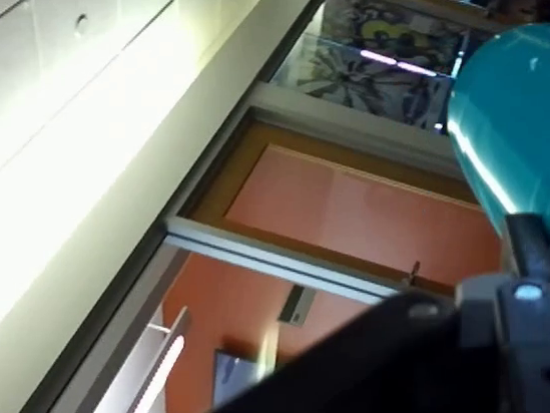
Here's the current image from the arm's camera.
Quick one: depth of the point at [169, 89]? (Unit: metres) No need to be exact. 3.61 m
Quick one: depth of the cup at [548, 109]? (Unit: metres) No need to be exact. 0.17 m
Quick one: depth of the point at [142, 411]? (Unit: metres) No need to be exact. 3.35 m
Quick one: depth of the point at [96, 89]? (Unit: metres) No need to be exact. 3.07 m
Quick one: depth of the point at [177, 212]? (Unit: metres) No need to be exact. 3.40 m
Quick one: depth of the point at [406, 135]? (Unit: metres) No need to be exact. 3.43 m
